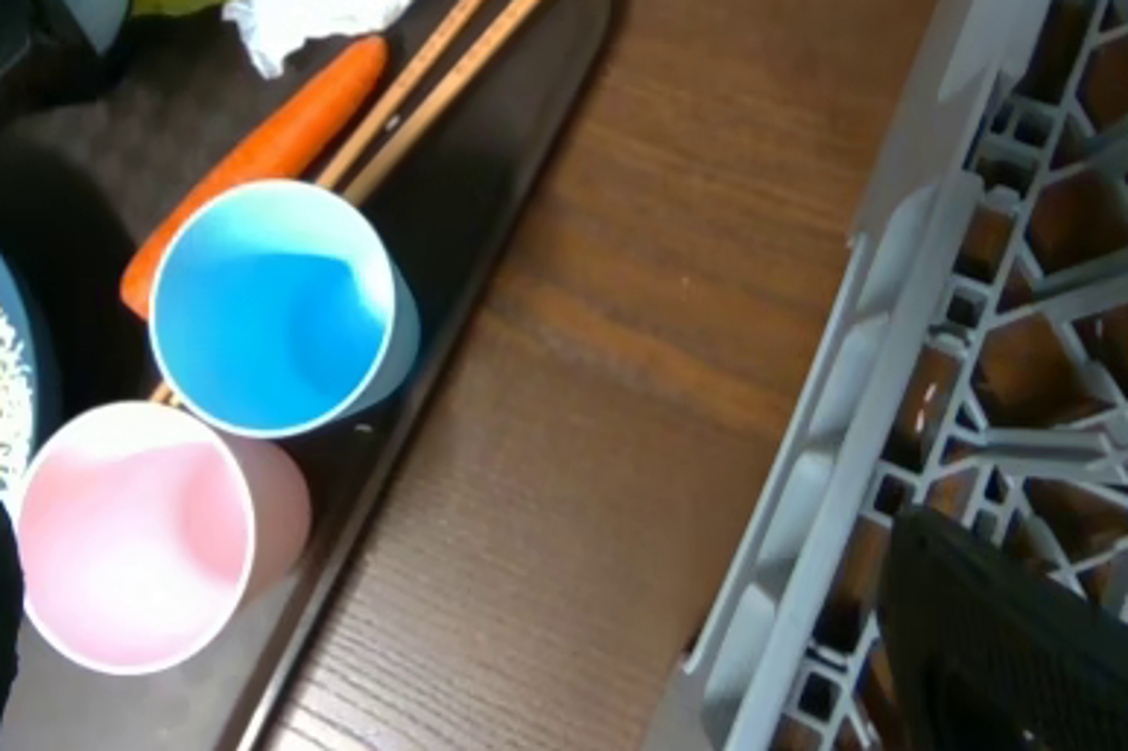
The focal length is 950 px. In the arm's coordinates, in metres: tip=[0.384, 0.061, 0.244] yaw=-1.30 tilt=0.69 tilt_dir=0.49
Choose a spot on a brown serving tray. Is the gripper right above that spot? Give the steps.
Brown serving tray: at (77, 179)
Spot straight below the gripper: (590, 505)
Error right in the image ≈ -0.208 m
Error up in the image ≈ 0.129 m
Image right, in the arm's axes = (cos(yaw), sin(yaw)) = (cos(-1.30), sin(-1.30)) = (0.267, -0.964)
Image up, in the arm's axes = (-sin(yaw), cos(yaw)) = (0.964, 0.267)
Move = error right × image right + error up × image up = -0.208 × (0.267, -0.964) + 0.129 × (0.964, 0.267) = (0.069, 0.235) m
Goal = tip + move = (0.384, 0.061) + (0.069, 0.235) = (0.453, 0.296) m
Distance to move = √(0.069² + 0.235²) = 0.245 m
Lined up (within 0.02 m)? 0.245 ≥ 0.02, so no
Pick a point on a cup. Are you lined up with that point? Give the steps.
Cup: at (162, 506)
Spot straight below the gripper: (590, 505)
Error right in the image ≈ -0.129 m
Error up in the image ≈ 0.000 m
Image right, in the arm's axes = (cos(yaw), sin(yaw)) = (cos(-1.30), sin(-1.30)) = (0.267, -0.964)
Image up, in the arm's axes = (-sin(yaw), cos(yaw)) = (0.964, 0.267)
Move = error right × image right + error up × image up = -0.129 × (0.267, -0.964) + 0.000 × (0.964, 0.267) = (-0.034, 0.124) m
Goal = tip + move = (0.384, 0.061) + (-0.034, 0.124) = (0.350, 0.185) m
Distance to move = √((-0.034)² + 0.124²) = 0.129 m
Lined up (within 0.02 m)? 0.129 ≥ 0.02, so no
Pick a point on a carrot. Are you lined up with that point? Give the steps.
Carrot: at (299, 130)
Spot straight below the gripper: (590, 505)
Error right in the image ≈ -0.104 m
Error up in the image ≈ 0.137 m
Image right, in the arm's axes = (cos(yaw), sin(yaw)) = (cos(-1.30), sin(-1.30)) = (0.267, -0.964)
Image up, in the arm's axes = (-sin(yaw), cos(yaw)) = (0.964, 0.267)
Move = error right × image right + error up × image up = -0.104 × (0.267, -0.964) + 0.137 × (0.964, 0.267) = (0.104, 0.137) m
Goal = tip + move = (0.384, 0.061) + (0.104, 0.137) = (0.488, 0.198) m
Distance to move = √(0.104² + 0.137²) = 0.172 m
Lined up (within 0.02 m)? 0.172 ≥ 0.02, so no
